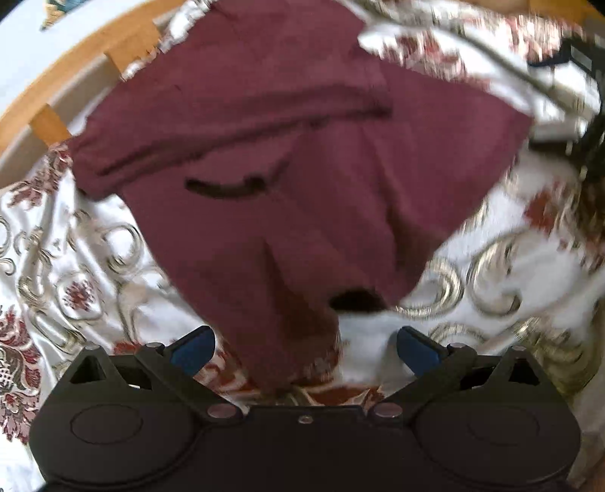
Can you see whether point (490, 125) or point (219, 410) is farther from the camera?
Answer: point (490, 125)
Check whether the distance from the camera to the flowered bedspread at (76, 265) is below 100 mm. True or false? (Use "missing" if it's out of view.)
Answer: false
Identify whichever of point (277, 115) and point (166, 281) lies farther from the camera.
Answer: point (277, 115)
